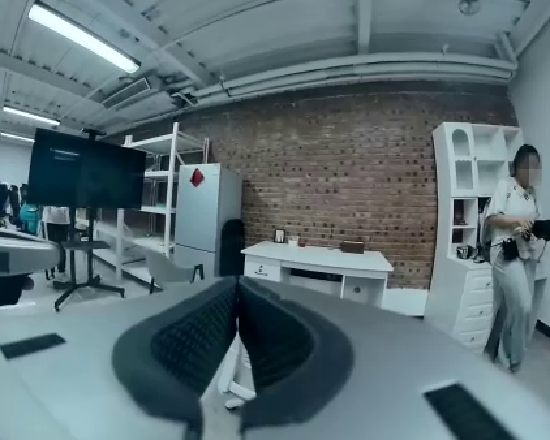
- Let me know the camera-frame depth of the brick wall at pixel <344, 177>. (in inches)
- It's 76.8 in away.
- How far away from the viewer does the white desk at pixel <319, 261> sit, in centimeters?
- About 158.4 cm.
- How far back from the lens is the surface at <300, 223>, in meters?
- The depth is 2.113 m.
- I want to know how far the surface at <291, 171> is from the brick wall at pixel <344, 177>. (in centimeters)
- Best guess: 55.9 cm.
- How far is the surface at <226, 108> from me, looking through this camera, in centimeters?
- 226.4 cm or so.
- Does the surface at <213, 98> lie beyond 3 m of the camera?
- No.
